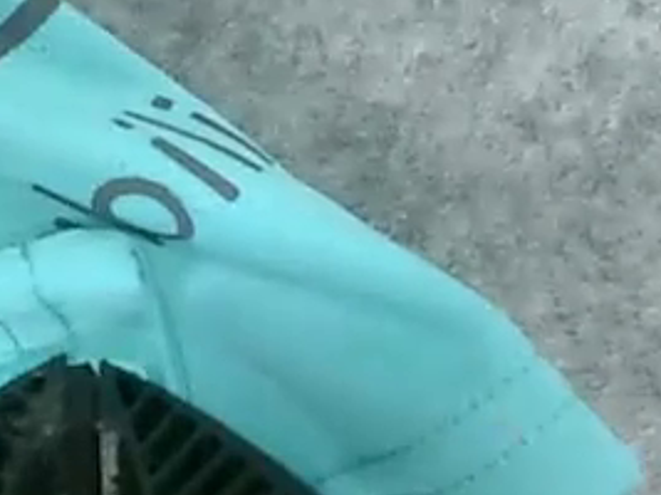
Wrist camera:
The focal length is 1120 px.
between the surface at x=535, y=298 and the surface at x=162, y=40 which is further from camera
Answer in a sentence.
=> In terms of distance to the camera, between the surface at x=535, y=298 and the surface at x=162, y=40 the larger belongs to the surface at x=535, y=298.
between the surface at x=28, y=387 and the surface at x=464, y=65 which is further from camera
Answer in a sentence.
=> In terms of distance to the camera, between the surface at x=28, y=387 and the surface at x=464, y=65 the larger belongs to the surface at x=464, y=65.
between the surface at x=642, y=434 and the surface at x=228, y=315 which is further from camera
Answer in a sentence.
=> In terms of distance to the camera, between the surface at x=642, y=434 and the surface at x=228, y=315 the larger belongs to the surface at x=642, y=434.
For this image, determine the depth of the surface at x=483, y=313. I need it in cm. Answer in a sentence.
=> The range from the camera to the surface at x=483, y=313 is 15.8 cm.
Report the point-to-point distance between the surface at x=162, y=40 and the surface at x=483, y=313. I need it in cm. Answer in a sentence.
=> The vector from the surface at x=162, y=40 to the surface at x=483, y=313 has a length of 5.8 cm.
